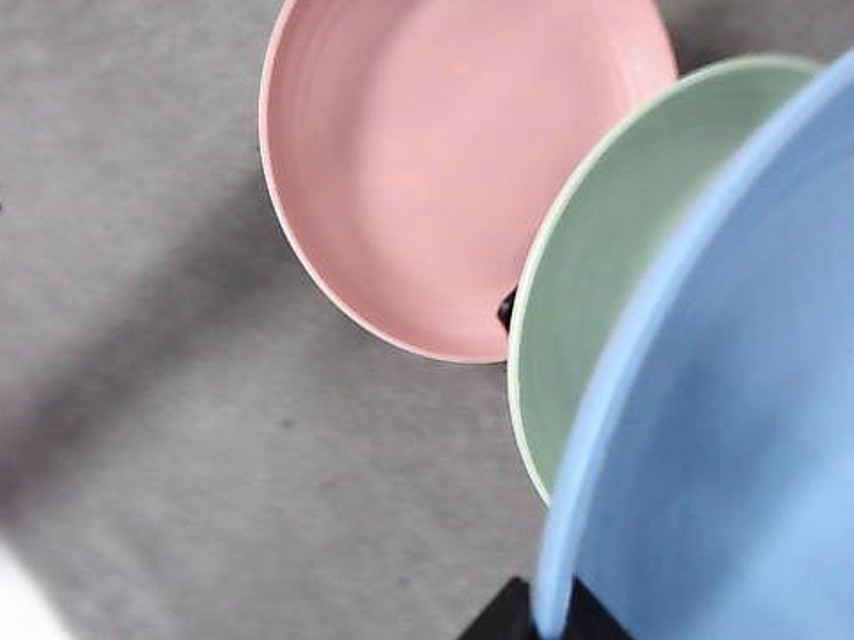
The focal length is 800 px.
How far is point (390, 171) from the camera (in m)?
0.368
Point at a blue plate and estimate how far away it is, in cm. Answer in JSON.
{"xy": [822, 495], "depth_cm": 14.6}
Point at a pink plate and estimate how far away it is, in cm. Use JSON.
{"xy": [429, 117], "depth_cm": 36.5}
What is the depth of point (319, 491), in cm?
41.9
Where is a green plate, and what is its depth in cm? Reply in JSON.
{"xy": [635, 185], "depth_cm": 28.4}
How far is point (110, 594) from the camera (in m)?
0.422
